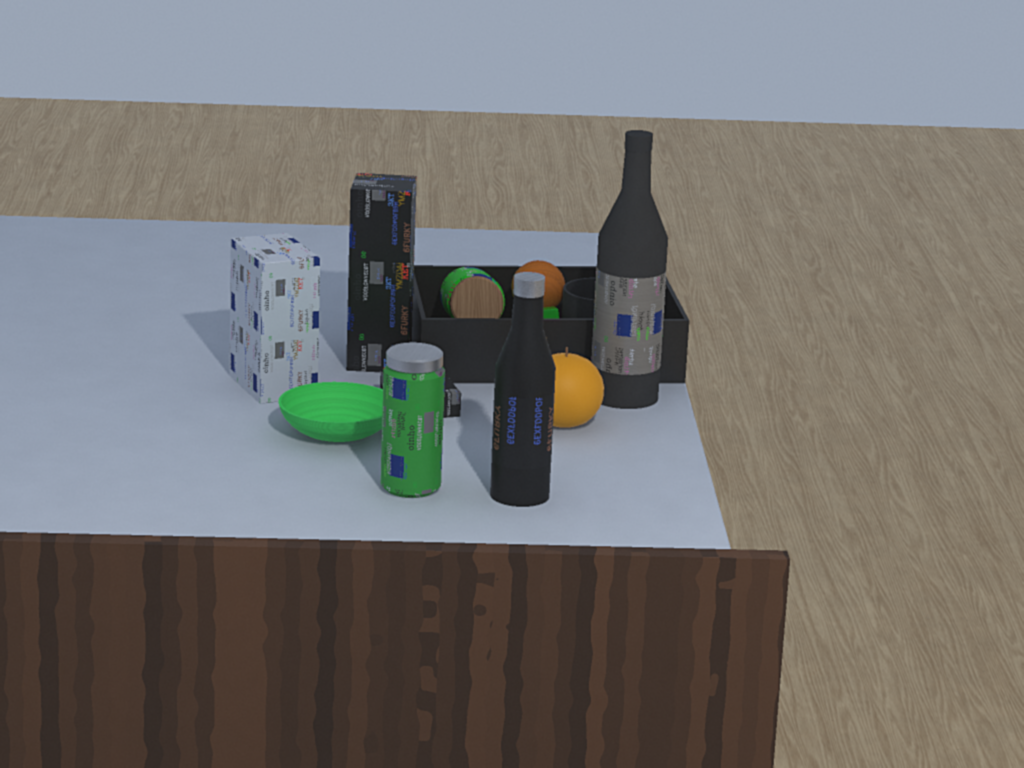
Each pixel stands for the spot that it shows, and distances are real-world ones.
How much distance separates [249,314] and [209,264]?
1.576ft

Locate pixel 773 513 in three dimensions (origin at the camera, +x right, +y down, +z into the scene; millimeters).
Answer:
(459, 227, 4950)

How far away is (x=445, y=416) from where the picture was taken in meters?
3.04

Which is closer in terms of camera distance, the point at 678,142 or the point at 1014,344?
the point at 1014,344

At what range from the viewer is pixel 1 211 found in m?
6.50

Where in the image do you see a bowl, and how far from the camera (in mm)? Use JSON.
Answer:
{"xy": [334, 410], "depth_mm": 3017}

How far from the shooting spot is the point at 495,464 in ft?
9.21

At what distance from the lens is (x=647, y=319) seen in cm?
305.6

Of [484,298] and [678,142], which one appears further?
[678,142]

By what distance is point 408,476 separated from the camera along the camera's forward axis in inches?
110.30

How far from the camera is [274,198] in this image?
6692mm

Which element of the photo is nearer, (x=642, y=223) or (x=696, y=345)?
(x=642, y=223)

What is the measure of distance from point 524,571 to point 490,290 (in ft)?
2.65

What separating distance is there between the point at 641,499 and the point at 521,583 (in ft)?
1.48

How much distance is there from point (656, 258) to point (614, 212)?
67mm

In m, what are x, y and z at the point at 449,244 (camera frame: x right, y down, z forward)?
(-0.081, -0.180, 3.641)

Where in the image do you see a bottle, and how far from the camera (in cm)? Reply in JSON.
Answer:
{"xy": [631, 286], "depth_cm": 303.8}

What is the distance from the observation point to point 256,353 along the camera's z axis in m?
3.05

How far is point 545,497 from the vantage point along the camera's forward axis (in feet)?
9.24
